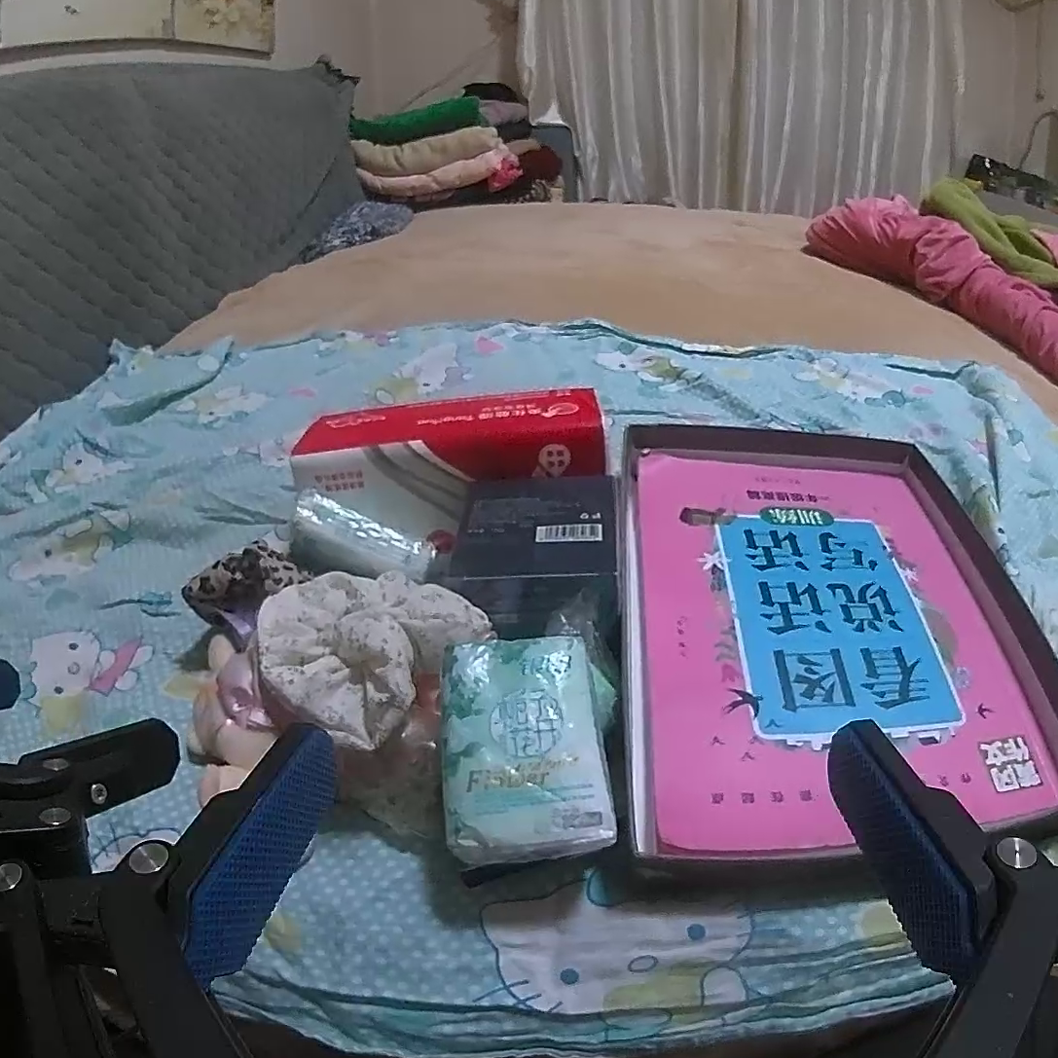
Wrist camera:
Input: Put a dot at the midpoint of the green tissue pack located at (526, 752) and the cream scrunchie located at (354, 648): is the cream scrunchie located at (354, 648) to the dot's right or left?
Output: Left.
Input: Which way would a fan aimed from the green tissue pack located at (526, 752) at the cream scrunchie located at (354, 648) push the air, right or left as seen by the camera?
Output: Left.
